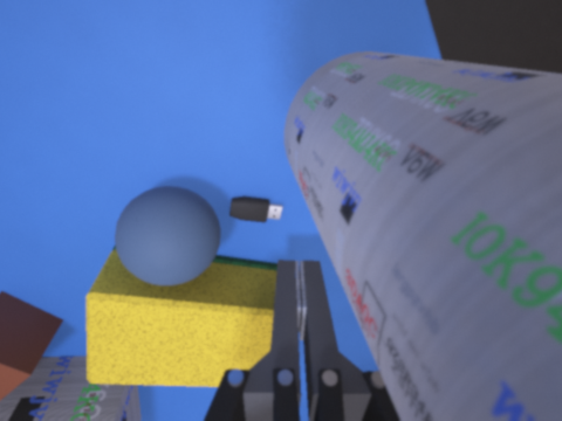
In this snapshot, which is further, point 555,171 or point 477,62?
point 477,62

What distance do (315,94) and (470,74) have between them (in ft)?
0.185

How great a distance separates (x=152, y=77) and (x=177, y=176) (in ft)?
0.139

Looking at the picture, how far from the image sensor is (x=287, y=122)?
0.132 m

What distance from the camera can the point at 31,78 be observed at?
4.55 inches

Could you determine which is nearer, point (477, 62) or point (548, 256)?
point (548, 256)

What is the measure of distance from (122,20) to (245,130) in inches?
2.32

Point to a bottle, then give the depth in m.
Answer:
[489,233], 0.034 m

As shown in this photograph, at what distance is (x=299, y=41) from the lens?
12.1 cm

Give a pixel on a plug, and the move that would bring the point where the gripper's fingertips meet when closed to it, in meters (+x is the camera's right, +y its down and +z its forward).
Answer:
(254,209), offset (-0.021, -0.032, 0.003)

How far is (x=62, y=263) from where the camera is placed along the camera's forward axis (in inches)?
6.20

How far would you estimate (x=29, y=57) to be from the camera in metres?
0.112

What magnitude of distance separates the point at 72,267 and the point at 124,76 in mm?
103

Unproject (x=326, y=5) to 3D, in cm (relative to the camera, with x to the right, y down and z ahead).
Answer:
(1.7, -7.9, 11.6)

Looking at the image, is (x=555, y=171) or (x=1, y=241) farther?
(x=1, y=241)

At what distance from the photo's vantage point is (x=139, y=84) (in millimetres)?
122

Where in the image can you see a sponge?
(179,324)

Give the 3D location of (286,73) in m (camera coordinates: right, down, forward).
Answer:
(0.002, -0.057, 0.127)

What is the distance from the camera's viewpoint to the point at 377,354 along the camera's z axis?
0.052 metres

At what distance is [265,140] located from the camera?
5.50 inches

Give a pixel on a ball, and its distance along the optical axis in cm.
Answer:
[168,235], 11.3 cm
